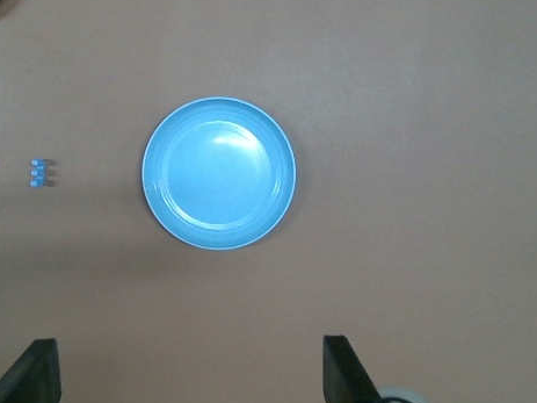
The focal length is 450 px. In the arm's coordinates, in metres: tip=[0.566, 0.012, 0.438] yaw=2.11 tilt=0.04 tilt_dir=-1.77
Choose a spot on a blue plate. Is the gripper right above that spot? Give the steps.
Blue plate: pixel (217, 165)
Going straight down, the gripper lands at: (220, 195)
Gap right in the image ≈ -0.003 m
Gap up in the image ≈ 0.039 m
Image right, in the arm's axes = (cos(yaw), sin(yaw)) = (cos(2.11), sin(2.11)) = (-0.513, 0.858)
Image up, in the arm's axes = (-sin(yaw), cos(yaw)) = (-0.858, -0.513)
Move = gap right × image right + gap up × image up = -0.003 × (-0.513, 0.858) + 0.039 × (-0.858, -0.513) = (-0.032, -0.023) m
Target = tip + move = (0.566, 0.012) + (-0.032, -0.023) = (0.534, -0.011) m
Distance to move = √((-0.032)² + (-0.023)²) = 0.039 m
Lined up (within 0.02 m)? 0.039 ≥ 0.02, so no
